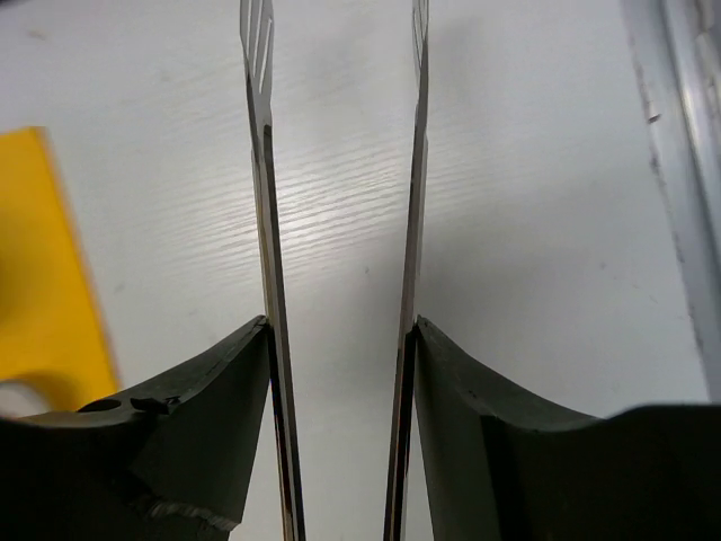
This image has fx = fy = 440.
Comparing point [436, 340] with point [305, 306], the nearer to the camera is point [436, 340].
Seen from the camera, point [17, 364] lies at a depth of 0.292 metres.
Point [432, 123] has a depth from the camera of 0.257 metres.
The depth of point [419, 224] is 0.264 metres.
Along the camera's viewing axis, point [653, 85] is 0.247 metres out.
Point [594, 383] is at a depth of 0.267 metres.
